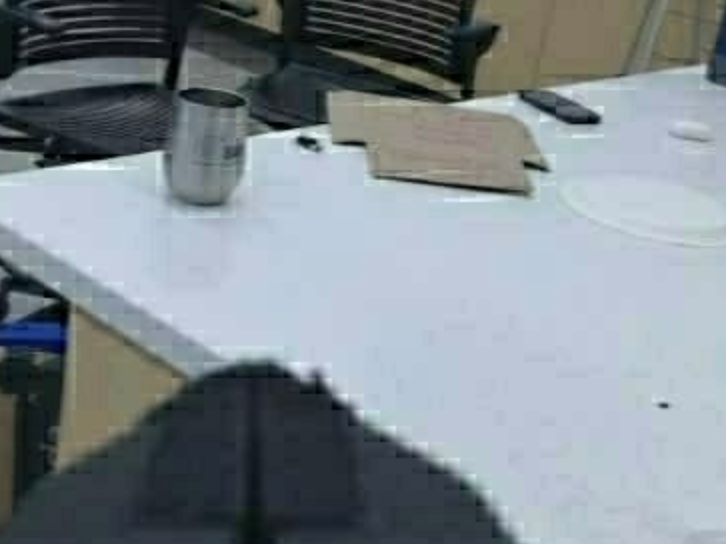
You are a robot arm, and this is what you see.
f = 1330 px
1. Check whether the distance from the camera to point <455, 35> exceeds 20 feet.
No.
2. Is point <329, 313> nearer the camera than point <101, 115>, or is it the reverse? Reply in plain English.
Should be point <329, 313>.
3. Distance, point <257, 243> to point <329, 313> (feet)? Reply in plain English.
Looks like 0.5 feet.
